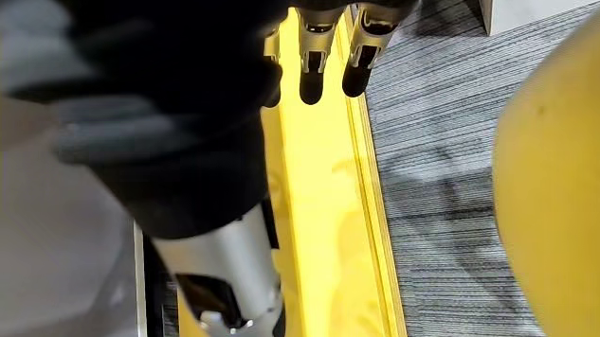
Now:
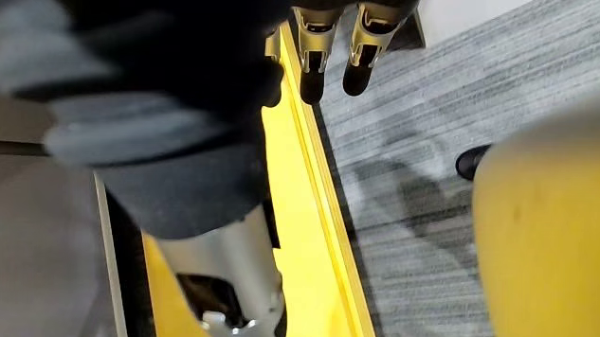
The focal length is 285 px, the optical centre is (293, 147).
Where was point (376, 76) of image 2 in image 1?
[431, 61]
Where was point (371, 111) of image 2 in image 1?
[420, 97]
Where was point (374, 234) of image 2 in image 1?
[408, 224]
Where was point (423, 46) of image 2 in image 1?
[486, 34]
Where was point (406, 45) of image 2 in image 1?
[467, 32]
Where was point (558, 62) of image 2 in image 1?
out of view
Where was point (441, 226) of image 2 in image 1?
[483, 223]
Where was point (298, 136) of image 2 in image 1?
[348, 111]
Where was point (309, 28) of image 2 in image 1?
on the gripper
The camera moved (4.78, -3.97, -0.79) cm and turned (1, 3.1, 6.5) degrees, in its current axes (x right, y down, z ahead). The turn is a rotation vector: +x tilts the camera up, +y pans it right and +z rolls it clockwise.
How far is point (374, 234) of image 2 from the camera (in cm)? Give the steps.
Same point in image 1: (408, 224)
Lens distortion: small
Corrected for the turn = (408, 224) rotated by (-1, -3.1, -6.5) degrees = (399, 215)
Shift in x = 399 - 374 = 25 px
Pixels from centre = 399 - 293 = 106 px
Depth = (focal length * move right - pixels from centre * move ahead) / shift = (285 * 4.78 - 106 * (-0.79)) / 25 = (1362.3 - (-83.74)) / 25 = 1446.04 / 25 = 57.8 cm
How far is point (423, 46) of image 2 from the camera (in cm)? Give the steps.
Same point in image 1: (486, 34)
Lens distortion: small
Corrected for the turn = (486, 34) rotated by (-1, -3.1, -6.5) degrees = (450, 24)
Shift in x = 450 - 423 = 27 px
Pixels from centre = 450 - 293 = 157 px
Depth = (focal length * move right - pixels from centre * move ahead) / shift = (285 * 4.78 - 157 * (-0.79)) / 27 = (1362.3 - (-124.03)) / 27 = 1486.33 / 27 = 55.0 cm
